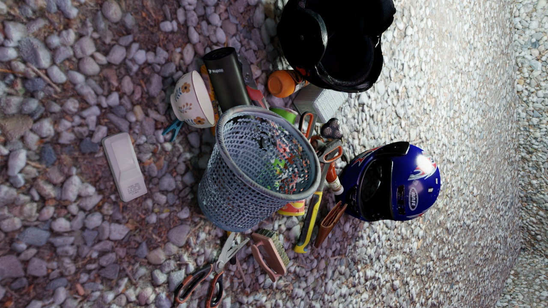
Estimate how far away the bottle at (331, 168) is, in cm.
110.8
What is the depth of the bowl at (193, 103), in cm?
76.6
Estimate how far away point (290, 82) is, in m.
0.945
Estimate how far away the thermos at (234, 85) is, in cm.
83.9
